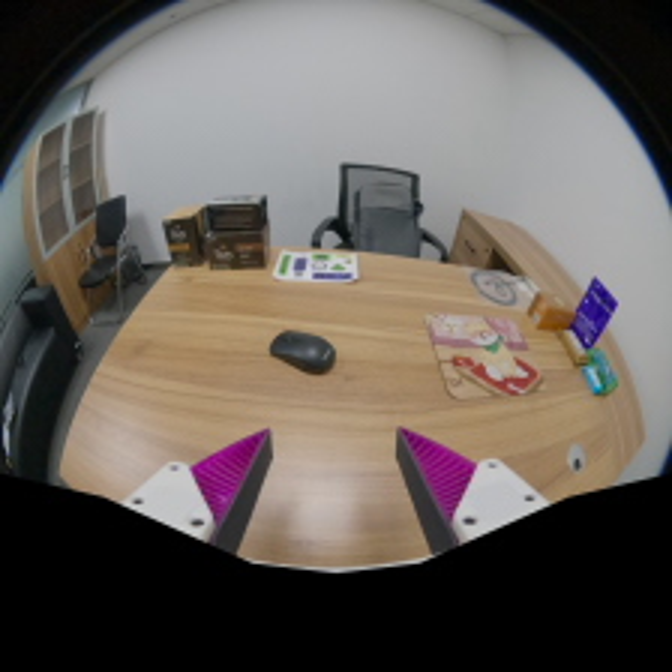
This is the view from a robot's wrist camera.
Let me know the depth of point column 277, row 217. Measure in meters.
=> Looks like 1.658m.
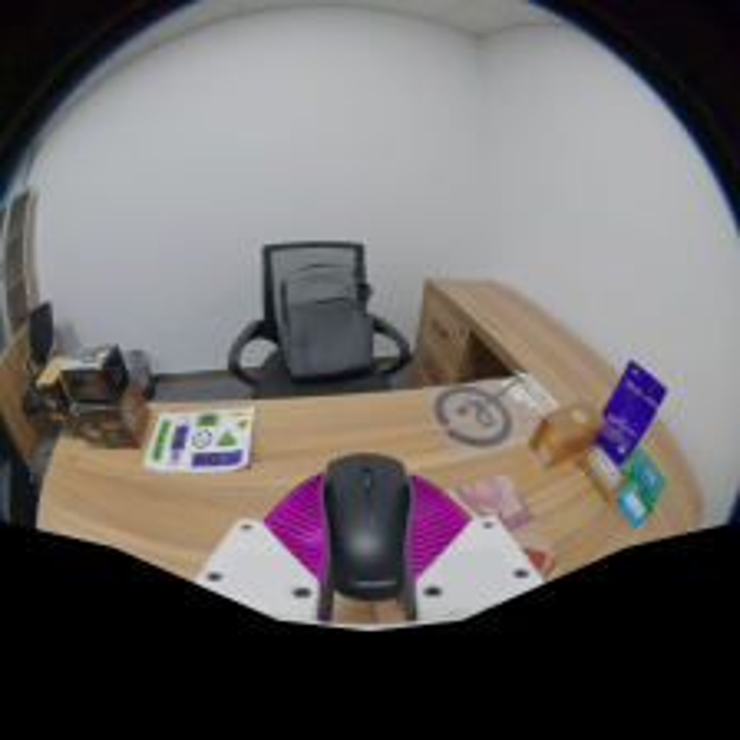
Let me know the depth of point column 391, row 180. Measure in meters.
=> Looks like 1.244m.
